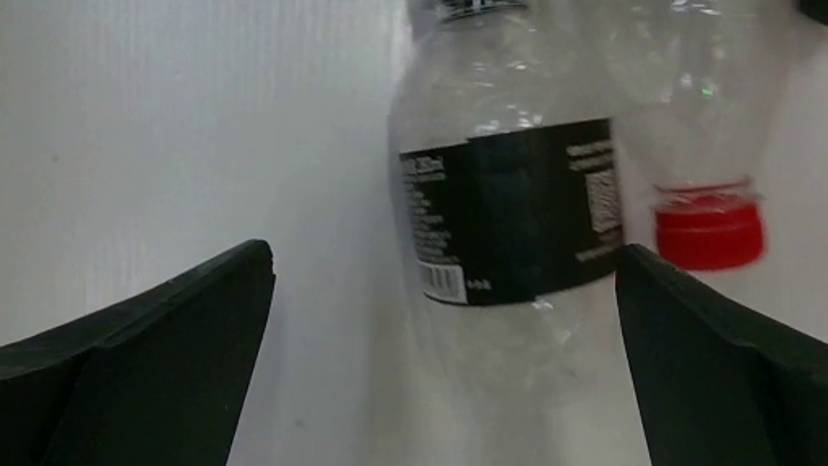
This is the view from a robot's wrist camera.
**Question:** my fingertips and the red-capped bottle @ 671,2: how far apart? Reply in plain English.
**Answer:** The separation between the fingertips and the red-capped bottle @ 671,2 measures 3.8 inches.

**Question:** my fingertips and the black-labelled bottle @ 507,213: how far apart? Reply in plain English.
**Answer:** The separation between the fingertips and the black-labelled bottle @ 507,213 measures 0.9 inches.

